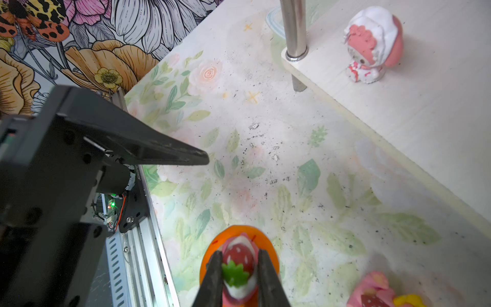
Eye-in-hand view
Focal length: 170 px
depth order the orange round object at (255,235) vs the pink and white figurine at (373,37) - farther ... the pink and white figurine
